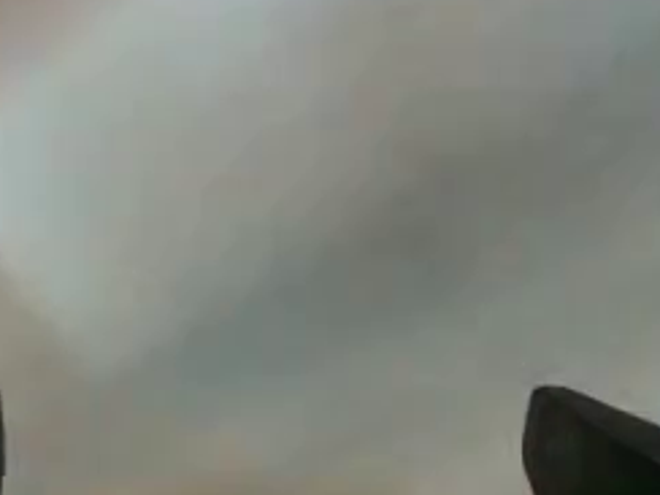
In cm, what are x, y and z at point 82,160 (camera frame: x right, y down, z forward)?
(-3.7, -1.3, 12.9)

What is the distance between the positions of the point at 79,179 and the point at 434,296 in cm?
5.6

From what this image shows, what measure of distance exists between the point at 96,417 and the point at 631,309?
84mm

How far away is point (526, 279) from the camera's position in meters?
0.132

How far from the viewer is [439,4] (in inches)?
4.76

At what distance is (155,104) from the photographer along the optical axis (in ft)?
0.413

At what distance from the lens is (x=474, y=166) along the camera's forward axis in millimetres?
127

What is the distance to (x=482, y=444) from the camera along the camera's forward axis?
14.1cm

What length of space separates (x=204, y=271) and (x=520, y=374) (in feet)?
0.163

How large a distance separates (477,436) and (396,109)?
52mm

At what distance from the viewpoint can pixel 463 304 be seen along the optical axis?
0.134m

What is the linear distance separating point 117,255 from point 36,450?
1.56 inches

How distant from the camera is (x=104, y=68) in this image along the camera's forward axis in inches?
4.90

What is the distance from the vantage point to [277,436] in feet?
0.464

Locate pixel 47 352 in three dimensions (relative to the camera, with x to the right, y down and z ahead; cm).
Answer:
(-4.7, 1.7, 13.9)

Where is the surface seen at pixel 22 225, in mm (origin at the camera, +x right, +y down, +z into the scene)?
(-48, -3, 132)

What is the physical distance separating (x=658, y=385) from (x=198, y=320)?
6.8 centimetres

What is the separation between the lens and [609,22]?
0.121m
